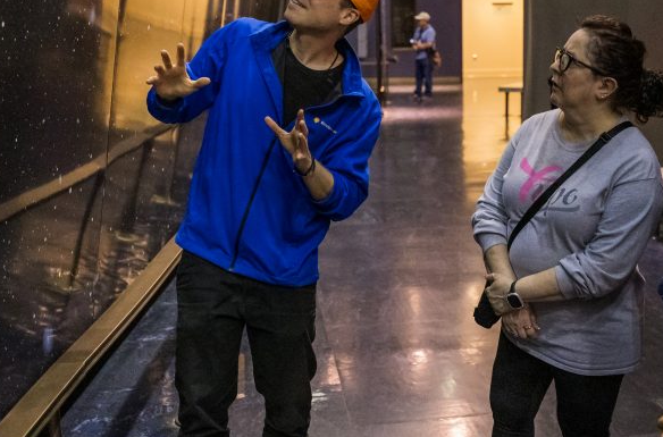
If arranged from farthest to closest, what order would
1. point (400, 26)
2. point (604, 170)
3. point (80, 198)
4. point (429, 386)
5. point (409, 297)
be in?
point (400, 26) > point (409, 297) > point (429, 386) > point (80, 198) > point (604, 170)

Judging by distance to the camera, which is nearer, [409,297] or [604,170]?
[604,170]

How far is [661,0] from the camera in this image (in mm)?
7694

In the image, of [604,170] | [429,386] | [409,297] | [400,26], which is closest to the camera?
[604,170]

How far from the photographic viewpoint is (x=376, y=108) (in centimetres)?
293

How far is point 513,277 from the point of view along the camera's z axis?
8.98 ft

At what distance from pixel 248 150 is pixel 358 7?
1.74 feet

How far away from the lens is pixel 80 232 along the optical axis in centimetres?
366

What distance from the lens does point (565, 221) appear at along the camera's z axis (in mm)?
2609

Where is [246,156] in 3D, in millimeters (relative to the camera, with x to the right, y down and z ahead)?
(-243, -182, 2801)

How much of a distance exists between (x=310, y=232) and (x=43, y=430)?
3.02 feet

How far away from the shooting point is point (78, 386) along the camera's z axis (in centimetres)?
307

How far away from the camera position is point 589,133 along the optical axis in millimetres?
2645

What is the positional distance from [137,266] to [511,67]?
25.7 meters

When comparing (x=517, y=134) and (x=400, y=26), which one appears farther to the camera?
(x=400, y=26)

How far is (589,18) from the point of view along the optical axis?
8.84 feet

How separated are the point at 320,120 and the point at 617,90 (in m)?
0.86

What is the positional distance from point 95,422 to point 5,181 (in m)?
1.79

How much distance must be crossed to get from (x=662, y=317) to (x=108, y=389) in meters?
3.08

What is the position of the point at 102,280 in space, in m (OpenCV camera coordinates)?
(-0.94, 0.26, 4.04)

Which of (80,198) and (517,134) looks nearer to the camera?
(517,134)

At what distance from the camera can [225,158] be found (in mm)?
2831

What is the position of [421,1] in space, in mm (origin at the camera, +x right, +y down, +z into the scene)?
(2552, -6139, 26766)
